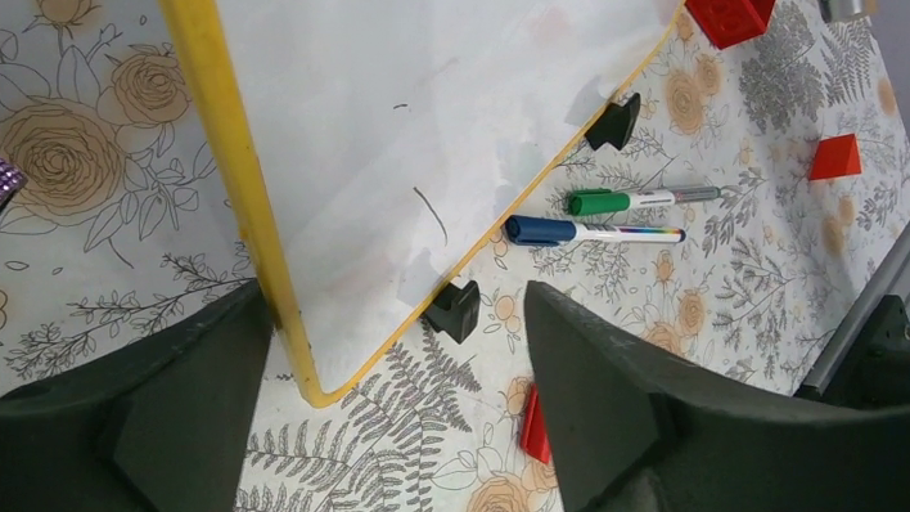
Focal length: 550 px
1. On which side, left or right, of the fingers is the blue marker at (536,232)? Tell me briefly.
My answer: right.
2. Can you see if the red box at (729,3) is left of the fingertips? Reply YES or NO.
NO.
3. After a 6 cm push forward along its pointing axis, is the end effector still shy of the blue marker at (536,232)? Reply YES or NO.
YES.
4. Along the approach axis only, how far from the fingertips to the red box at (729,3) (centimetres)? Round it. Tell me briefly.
27 cm from the fingertips.
